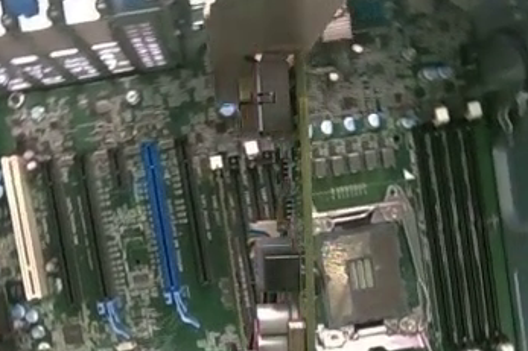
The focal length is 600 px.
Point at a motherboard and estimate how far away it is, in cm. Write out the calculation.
Location: (128, 205)
Edge pixels: (13, 333), (497, 219)
Size in the image = √((497 − 13)² + (333 − 219)²) = 497 px
True size ≈ 30.7 cm
Distance from the camera = focal length × true size / size in the image = 600 × 30.7 / 497 = 37.1 cm
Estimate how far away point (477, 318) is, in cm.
37.0
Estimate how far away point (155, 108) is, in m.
0.36
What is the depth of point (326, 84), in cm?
36.4
